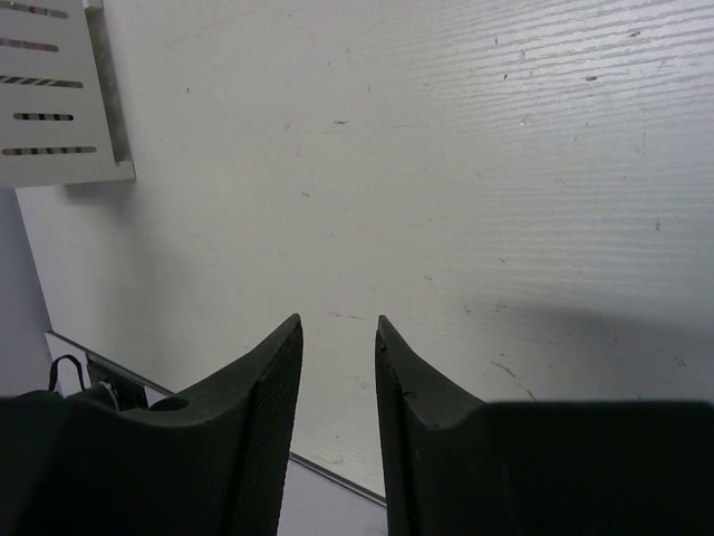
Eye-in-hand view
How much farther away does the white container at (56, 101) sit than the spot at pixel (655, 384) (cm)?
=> 20.1 centimetres
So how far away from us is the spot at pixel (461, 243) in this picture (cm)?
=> 26.1 centimetres
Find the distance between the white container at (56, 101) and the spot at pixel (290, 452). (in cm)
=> 40.9 centimetres
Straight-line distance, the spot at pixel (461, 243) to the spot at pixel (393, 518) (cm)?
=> 18.9 centimetres
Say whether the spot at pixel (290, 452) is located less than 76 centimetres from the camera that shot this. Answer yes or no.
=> yes
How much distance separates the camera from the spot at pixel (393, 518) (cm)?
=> 9.4 centimetres
